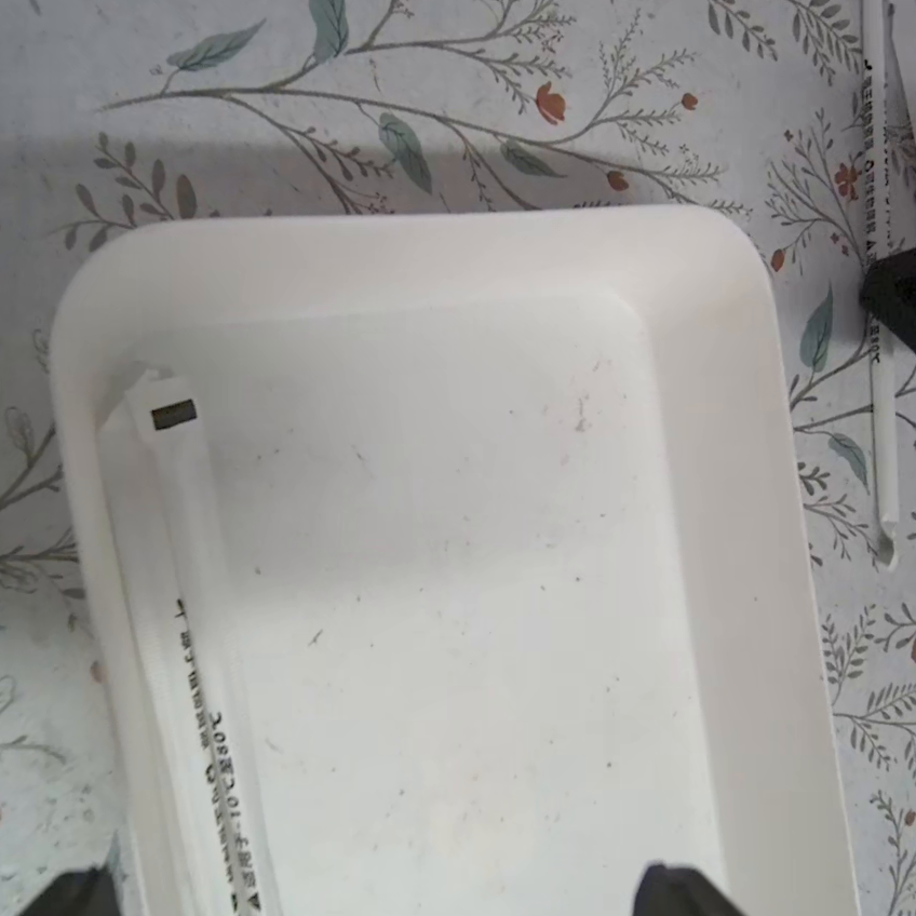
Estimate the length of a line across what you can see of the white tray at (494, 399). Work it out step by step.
Real span ≈ 18.2 cm
Edge pixels: (117, 724), (815, 625)
Span in pixels = √((815 - 117)² + (724 - 625)²) = 705 px
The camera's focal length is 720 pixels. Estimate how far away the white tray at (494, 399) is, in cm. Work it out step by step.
Distance = focal length × real span / span in pixels = 720 × 18.2 / 705 = 18.6 cm
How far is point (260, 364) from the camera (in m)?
0.177
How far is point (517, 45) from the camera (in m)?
0.213
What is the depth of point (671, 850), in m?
0.219
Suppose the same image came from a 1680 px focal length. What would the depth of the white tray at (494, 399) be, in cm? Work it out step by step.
Distance = focal length × real span / span in pixels = 1680 × 18.2 / 705 = 43.4 cm
